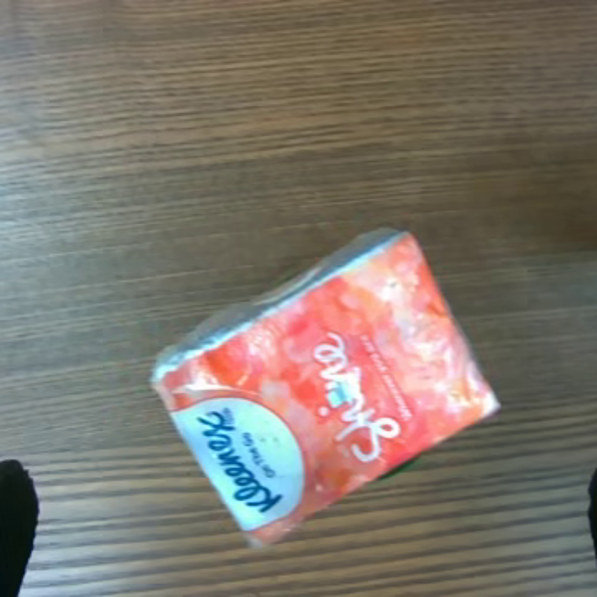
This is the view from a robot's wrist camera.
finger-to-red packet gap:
1.4 in
